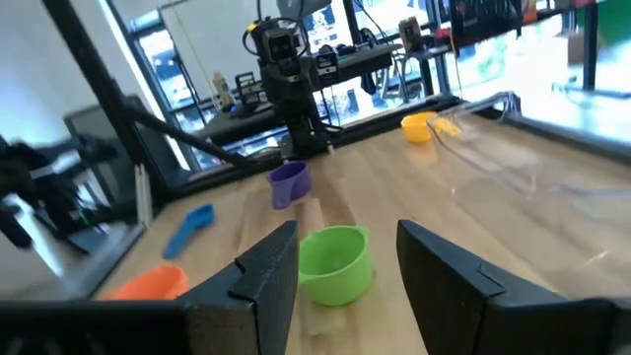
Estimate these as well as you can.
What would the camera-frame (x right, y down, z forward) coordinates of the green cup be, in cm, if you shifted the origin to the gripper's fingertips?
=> (0.7, 5.4, 24.9)
